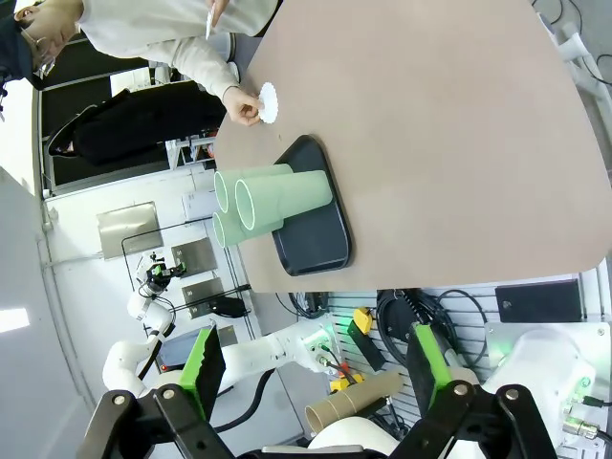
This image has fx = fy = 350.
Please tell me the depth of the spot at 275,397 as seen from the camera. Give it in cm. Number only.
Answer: 440.6
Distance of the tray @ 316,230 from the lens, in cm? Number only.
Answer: 71.2
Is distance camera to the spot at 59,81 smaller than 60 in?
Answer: no
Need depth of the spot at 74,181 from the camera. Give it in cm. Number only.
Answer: 377.2
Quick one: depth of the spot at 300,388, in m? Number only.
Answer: 3.992
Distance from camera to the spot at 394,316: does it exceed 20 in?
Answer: yes
